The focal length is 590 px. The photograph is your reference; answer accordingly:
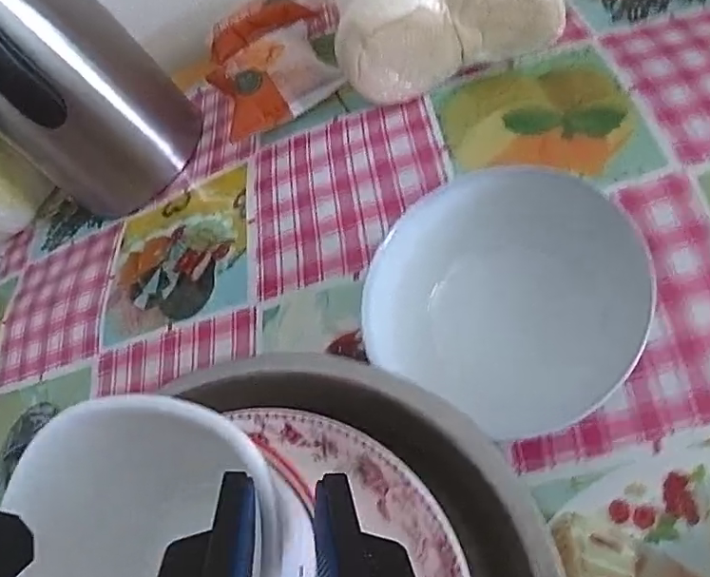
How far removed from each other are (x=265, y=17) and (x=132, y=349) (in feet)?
0.92

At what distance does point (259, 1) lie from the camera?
0.45m

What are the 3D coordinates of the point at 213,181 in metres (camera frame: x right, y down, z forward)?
(-0.101, -0.079, 0.410)

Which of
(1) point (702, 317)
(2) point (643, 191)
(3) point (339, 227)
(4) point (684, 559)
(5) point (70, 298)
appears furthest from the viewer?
(5) point (70, 298)

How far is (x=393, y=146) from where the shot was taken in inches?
13.77

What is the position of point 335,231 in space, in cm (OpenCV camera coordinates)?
(-1.1, -3.3, 33.8)

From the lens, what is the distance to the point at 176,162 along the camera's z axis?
43.6 cm

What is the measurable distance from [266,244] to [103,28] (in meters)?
0.21

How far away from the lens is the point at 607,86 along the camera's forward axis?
1.014ft

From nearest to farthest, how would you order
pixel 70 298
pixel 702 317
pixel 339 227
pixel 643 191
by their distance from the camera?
pixel 702 317 < pixel 643 191 < pixel 339 227 < pixel 70 298

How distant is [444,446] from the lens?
0.630 feet

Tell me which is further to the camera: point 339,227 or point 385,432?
point 339,227

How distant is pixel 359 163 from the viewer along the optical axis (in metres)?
0.35

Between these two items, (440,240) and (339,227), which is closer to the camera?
(440,240)

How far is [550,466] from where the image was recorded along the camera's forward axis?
22.6 centimetres

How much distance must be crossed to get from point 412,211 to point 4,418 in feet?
1.12

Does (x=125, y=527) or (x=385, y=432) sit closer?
(x=125, y=527)

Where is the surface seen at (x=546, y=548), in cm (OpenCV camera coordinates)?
(6.1, 7.8, 16.1)

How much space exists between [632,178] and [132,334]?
315 mm

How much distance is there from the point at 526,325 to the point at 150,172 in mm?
314

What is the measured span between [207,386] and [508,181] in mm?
155

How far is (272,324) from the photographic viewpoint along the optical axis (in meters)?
0.32

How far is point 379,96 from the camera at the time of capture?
0.36 m
